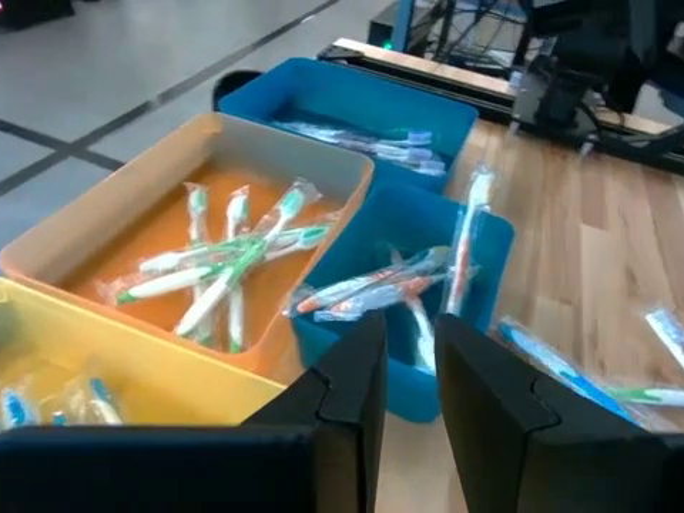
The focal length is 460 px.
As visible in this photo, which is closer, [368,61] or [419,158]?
[419,158]

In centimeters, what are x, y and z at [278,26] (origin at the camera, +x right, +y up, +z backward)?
(-47.7, 174.6, -352.9)

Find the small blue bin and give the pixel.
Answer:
(395, 328)

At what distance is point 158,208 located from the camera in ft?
1.438

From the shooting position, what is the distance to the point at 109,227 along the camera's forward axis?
0.394 metres

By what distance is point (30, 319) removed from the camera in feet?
0.991

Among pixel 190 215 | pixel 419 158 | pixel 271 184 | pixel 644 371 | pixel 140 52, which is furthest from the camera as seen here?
pixel 140 52

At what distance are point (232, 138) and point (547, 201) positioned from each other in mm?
370

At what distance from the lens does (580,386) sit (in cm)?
34.2

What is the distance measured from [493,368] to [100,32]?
365.9cm

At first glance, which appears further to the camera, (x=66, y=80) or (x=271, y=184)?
(x=66, y=80)

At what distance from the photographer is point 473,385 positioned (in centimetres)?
7.5

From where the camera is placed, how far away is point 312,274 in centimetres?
32.7

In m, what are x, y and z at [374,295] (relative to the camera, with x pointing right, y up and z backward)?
(0.022, -0.026, -0.312)

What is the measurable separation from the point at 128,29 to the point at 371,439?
3704 millimetres

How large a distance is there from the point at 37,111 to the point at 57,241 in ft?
7.670

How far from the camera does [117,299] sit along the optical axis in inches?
13.56

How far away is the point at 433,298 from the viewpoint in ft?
1.216
